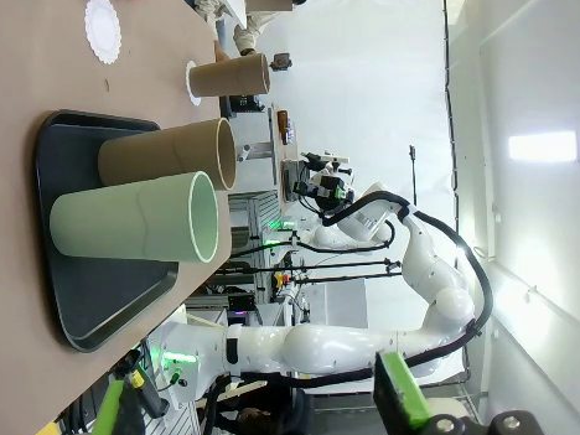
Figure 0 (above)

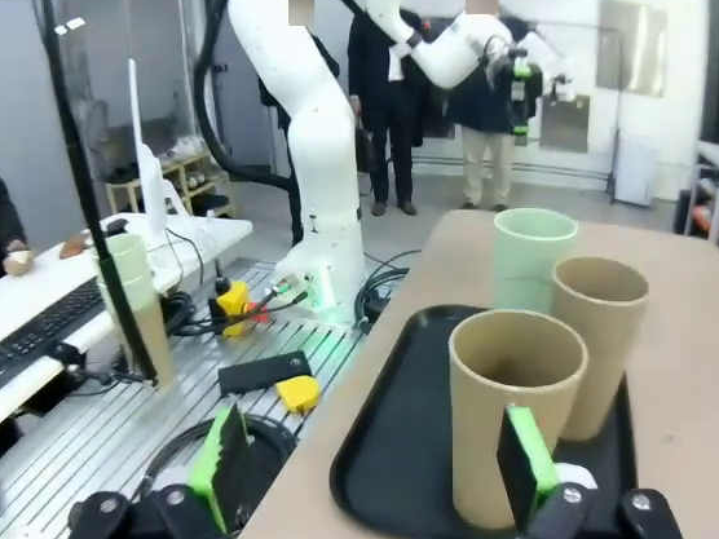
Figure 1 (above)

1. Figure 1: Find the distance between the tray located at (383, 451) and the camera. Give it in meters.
0.40
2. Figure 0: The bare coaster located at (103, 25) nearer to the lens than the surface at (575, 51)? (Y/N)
Y
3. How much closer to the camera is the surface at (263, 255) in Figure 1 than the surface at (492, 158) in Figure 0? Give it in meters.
0.81
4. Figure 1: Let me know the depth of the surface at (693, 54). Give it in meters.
2.87
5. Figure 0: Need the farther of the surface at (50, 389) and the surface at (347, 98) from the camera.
surface at (347, 98)
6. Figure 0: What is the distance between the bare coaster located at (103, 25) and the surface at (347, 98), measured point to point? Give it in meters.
3.06
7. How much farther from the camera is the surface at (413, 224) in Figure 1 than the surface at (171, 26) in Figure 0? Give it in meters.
2.47
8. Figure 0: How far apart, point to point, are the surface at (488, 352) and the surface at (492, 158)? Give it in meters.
1.80
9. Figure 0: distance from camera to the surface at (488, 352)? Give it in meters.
3.86
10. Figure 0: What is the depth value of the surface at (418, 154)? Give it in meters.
3.46
